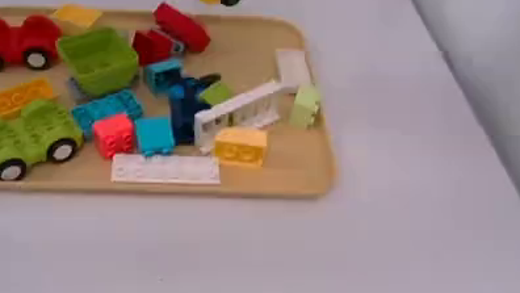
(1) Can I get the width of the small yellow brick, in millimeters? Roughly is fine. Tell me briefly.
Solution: Looks like 48 millimetres.
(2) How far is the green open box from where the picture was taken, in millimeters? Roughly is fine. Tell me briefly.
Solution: Close to 527 millimetres.
